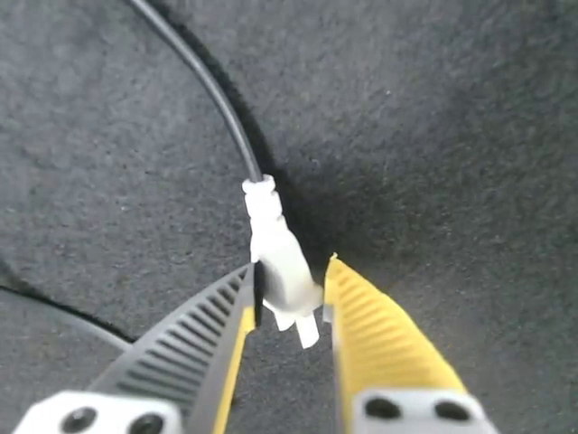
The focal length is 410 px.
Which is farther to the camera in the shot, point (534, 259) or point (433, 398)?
point (534, 259)

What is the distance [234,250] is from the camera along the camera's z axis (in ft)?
0.416

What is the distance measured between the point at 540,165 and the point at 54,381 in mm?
185

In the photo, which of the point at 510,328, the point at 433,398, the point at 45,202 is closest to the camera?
the point at 433,398

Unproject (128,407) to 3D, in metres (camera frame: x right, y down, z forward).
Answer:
(-0.026, 0.034, 0.072)

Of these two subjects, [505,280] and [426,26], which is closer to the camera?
[426,26]

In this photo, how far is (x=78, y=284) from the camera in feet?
0.442

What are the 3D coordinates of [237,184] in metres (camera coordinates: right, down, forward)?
(-0.012, -0.008, 0.114)

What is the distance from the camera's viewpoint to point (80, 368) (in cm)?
15.9

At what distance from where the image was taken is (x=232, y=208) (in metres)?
0.118

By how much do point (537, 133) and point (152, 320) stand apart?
13.0 cm

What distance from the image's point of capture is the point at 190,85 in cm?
9.9

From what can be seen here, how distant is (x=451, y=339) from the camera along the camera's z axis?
0.487 ft

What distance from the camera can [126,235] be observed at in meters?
0.124

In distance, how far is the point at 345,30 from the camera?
0.092 metres

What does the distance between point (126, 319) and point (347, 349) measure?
0.086 m

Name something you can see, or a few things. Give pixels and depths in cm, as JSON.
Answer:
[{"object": "white two-prong plug", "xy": [271, 240], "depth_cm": 10.7}, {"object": "black cloth", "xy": [451, 136], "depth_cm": 10.5}]
